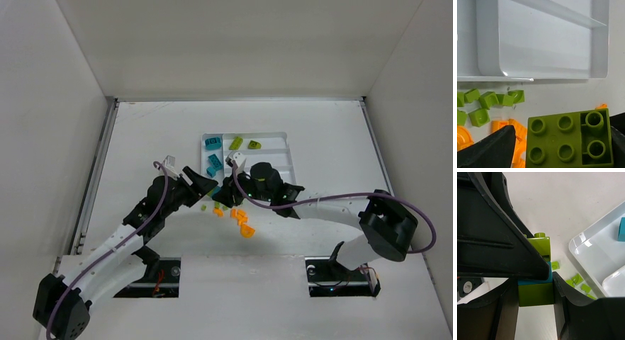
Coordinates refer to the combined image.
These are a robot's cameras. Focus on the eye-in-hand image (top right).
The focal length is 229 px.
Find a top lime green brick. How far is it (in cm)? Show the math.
Position in the image: (568, 140)
Opposite edges: (526, 146), (611, 138)
Apparent size = √((611 − 526)² + (146 − 138)²) = 85 px
Actual size ≈ 4.7 cm
Distance from the camera = focal length × actual size / apparent size = 229 × 4.7 / 85 = 12.7 cm
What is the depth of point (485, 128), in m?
0.268
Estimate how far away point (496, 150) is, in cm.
11.5
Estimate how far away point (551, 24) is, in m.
0.348
